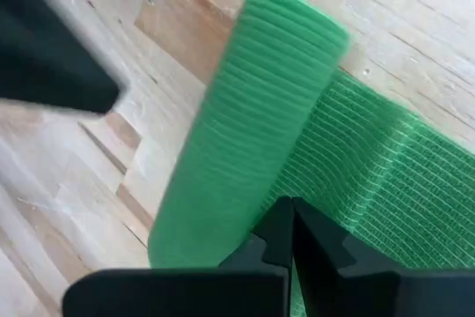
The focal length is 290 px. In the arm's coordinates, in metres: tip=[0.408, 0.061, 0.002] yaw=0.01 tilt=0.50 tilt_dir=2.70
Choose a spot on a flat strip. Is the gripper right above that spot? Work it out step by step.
Flat strip: at (317, 190)
Going straight down, the gripper lands at: (302, 200)
Offset right in the picture ≈ 0.011 m
Offset up in the picture ≈ 0.010 m
Picture right, in the arm's axes = (cos(yaw), sin(yaw)) = (cos(0.01), sin(0.01)) = (1.000, 0.010)
Picture up, in the arm's axes = (-sin(yaw), cos(yaw)) = (-0.010, 1.000)
Move = offset right · picture right + offset up · picture up = 0.011 · (1.000, 0.010) + 0.010 · (-0.010, 1.000) = (0.011, 0.010) m
Target = tip + move = (0.408, 0.061) + (0.011, 0.010) = (0.419, 0.071) m
Length of the move = √(0.011² + 0.010²) = 0.015 m
Lined up (within 0.02 m)? 0.015 < 0.02, so yes
